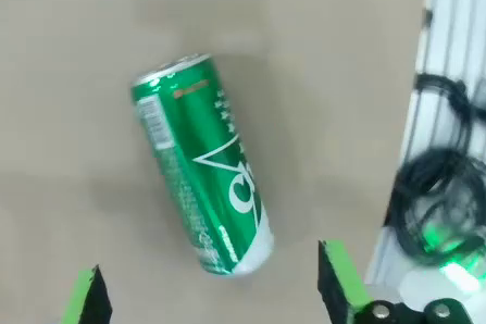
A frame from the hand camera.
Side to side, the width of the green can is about 1.9 inches.
